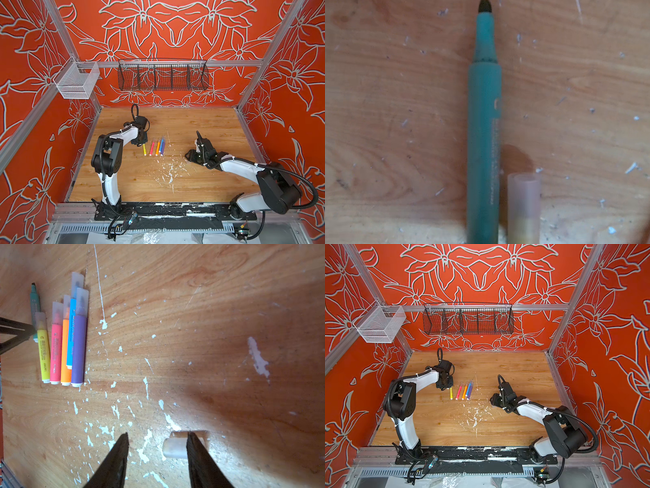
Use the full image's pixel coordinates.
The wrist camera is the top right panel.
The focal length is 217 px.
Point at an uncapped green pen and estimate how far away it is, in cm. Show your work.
Position in the image: (484, 152)
Endpoints: (467, 141), (499, 141)
Size in the image = 499 - 467 = 32 px
Actual size ≈ 1.4 cm
Depth = focal length × actual size / size in the image = 217 × 1.4 / 32 = 9.5 cm
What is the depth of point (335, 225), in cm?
11.4
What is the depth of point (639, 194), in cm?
11.0
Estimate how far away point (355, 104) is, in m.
0.107
